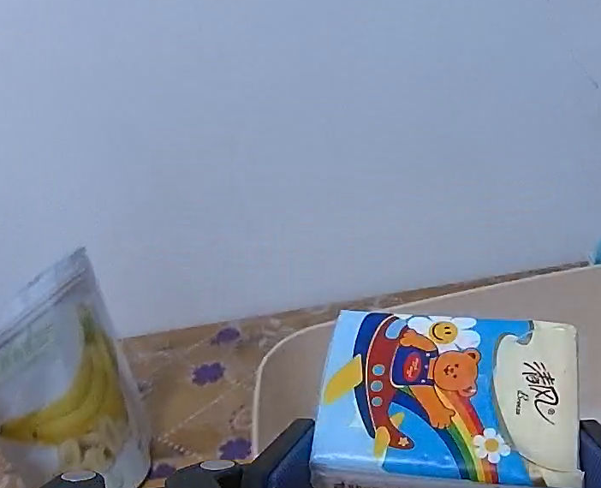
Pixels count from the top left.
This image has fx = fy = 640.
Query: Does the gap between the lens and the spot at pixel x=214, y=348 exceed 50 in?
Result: no
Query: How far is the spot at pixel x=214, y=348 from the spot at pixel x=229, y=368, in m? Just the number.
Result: 0.039
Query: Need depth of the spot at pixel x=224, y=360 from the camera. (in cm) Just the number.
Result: 54.5
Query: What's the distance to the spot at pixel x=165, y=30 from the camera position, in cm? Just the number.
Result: 49.8
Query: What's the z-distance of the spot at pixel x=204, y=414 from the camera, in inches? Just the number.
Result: 18.8
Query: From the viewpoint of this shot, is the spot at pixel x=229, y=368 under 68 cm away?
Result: yes
